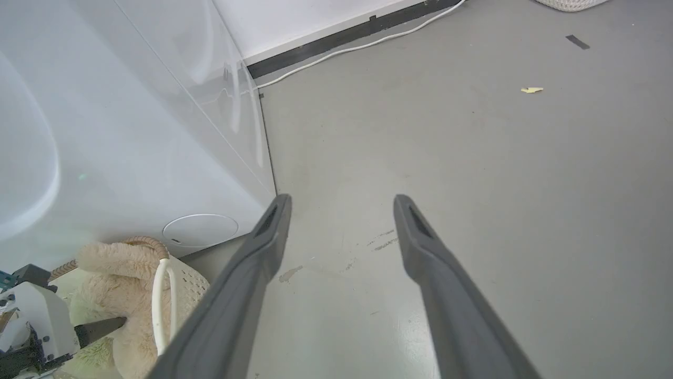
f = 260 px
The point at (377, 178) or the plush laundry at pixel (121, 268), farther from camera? point at (377, 178)
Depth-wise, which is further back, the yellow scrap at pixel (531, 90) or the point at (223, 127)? yellow scrap at pixel (531, 90)
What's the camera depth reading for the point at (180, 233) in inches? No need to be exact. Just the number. 16
